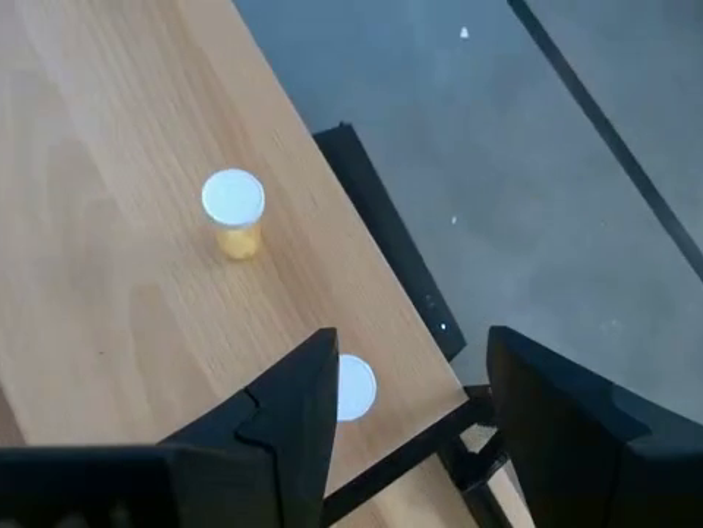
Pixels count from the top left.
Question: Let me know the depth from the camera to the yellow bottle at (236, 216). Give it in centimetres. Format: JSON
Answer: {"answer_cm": 20.8}

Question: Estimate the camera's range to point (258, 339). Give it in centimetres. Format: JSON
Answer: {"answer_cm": 25.6}

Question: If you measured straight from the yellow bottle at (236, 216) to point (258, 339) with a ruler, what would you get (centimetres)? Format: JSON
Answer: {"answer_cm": 7.7}

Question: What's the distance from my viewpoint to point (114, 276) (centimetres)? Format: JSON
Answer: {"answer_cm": 25.1}

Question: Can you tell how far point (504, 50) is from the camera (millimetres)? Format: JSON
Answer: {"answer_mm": 1668}

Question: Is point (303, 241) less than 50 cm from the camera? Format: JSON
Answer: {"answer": true}

